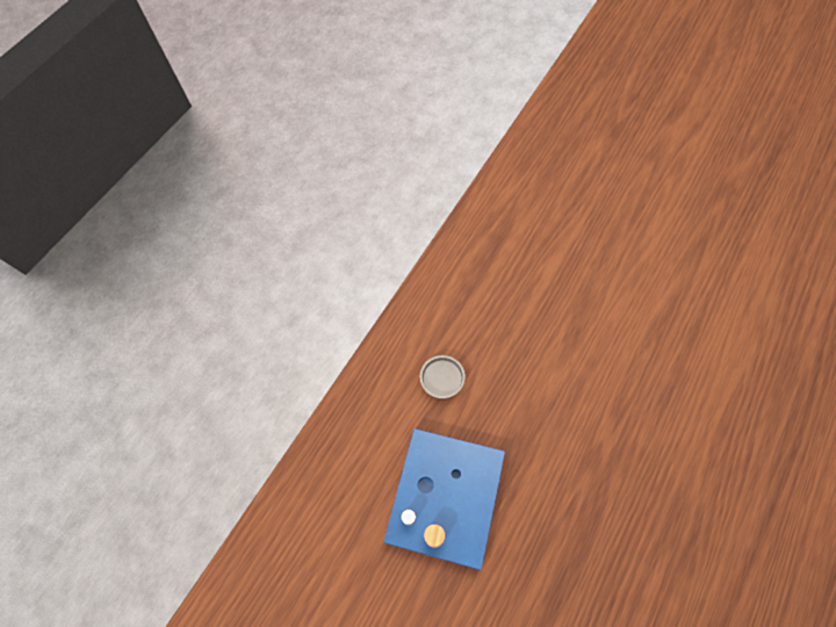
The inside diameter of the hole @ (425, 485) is 2.2 cm.
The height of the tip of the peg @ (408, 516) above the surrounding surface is 2.2 cm.
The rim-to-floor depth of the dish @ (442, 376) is 0.9 cm.
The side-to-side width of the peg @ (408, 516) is 1.6 cm.
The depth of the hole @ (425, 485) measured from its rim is 1.0 cm.
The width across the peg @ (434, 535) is 2.5 cm.
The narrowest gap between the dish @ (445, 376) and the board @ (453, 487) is 5.2 cm.
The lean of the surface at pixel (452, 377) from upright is 90 deg.
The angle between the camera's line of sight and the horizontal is 65 deg.
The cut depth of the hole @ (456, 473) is 1.3 cm.
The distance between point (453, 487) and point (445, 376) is 15.9 cm.
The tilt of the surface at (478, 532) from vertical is 90 deg.
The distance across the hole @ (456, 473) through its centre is 1.3 cm.
